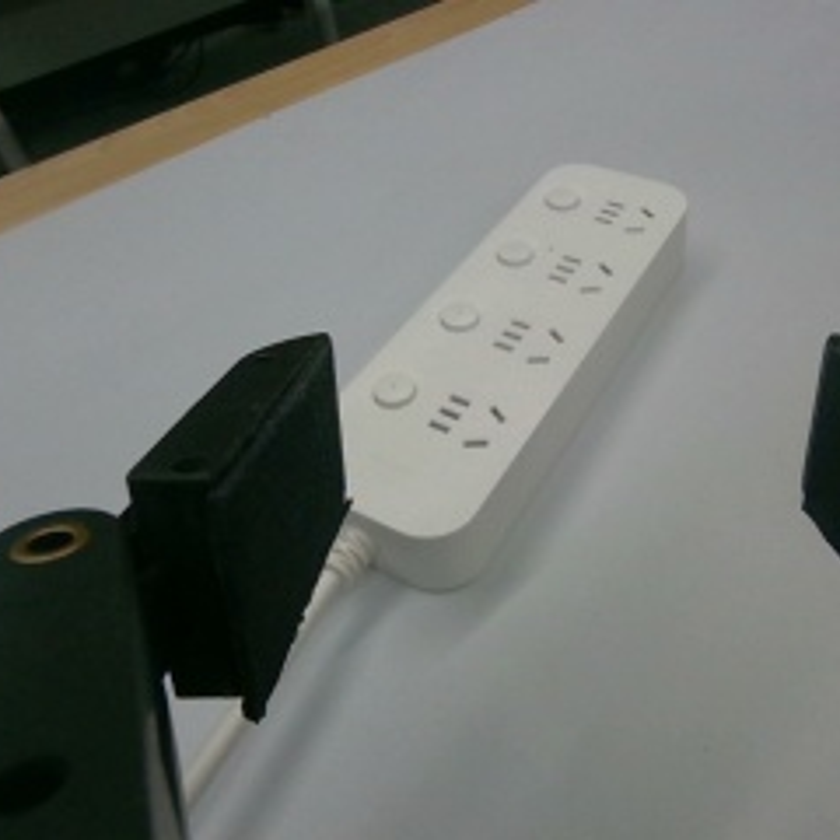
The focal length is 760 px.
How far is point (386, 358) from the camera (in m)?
0.276
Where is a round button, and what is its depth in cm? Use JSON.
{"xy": [393, 390], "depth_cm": 26.3}
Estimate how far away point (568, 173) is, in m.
0.349
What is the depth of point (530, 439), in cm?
25.1
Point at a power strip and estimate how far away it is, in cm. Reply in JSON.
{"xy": [467, 400], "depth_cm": 26.0}
